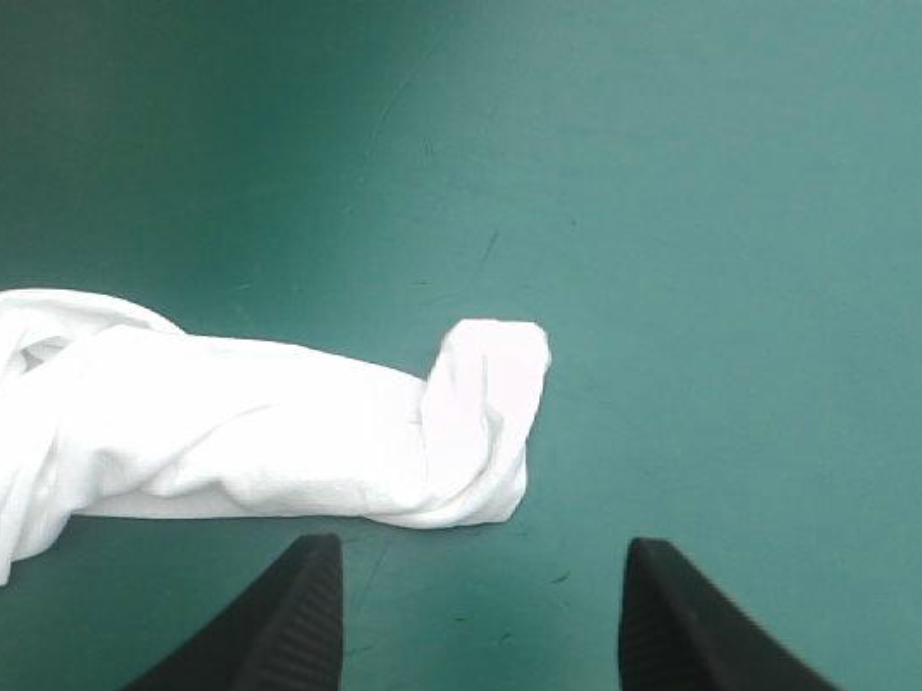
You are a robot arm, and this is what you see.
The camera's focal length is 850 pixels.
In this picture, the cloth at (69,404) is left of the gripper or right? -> left
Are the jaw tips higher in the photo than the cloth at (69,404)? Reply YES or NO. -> NO
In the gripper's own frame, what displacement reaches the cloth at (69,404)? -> 166 mm to the left; 62 mm down; 218 mm forward
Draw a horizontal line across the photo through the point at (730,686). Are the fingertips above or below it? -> above
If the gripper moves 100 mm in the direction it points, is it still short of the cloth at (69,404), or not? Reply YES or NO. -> YES
